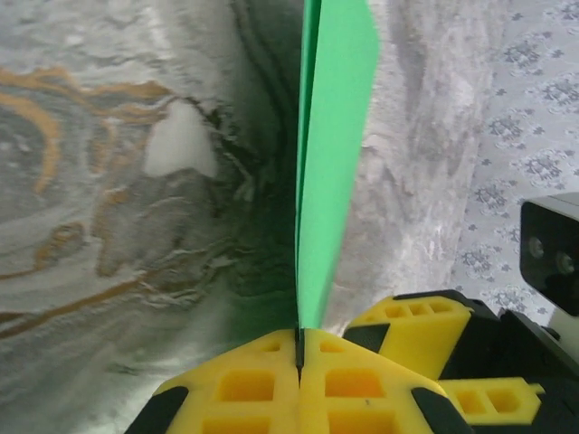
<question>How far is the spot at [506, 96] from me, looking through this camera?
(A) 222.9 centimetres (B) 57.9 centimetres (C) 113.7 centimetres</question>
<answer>B</answer>
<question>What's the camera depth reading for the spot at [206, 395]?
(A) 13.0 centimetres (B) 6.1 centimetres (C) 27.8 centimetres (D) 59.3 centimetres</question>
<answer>B</answer>
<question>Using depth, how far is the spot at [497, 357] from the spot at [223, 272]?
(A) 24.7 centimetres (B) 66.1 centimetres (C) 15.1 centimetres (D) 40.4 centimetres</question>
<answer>C</answer>
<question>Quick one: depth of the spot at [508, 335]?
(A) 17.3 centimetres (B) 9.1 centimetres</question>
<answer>A</answer>
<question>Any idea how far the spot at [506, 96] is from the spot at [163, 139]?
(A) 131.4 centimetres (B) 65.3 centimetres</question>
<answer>B</answer>
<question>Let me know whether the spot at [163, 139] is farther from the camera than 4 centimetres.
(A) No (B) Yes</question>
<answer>B</answer>
